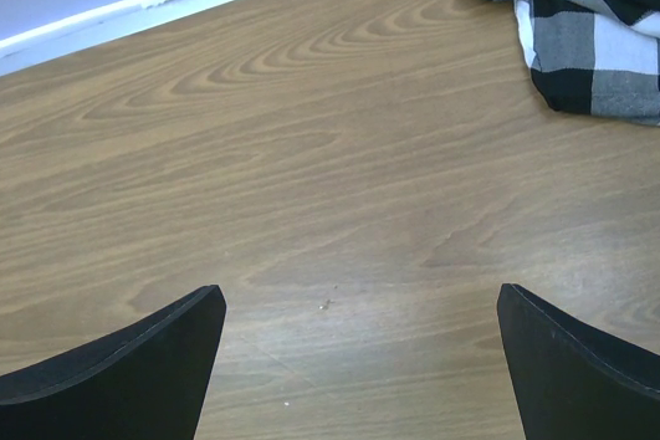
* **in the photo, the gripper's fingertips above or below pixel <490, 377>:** above
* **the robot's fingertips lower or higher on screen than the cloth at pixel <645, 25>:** lower
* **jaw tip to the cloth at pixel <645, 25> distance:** 10.8 inches
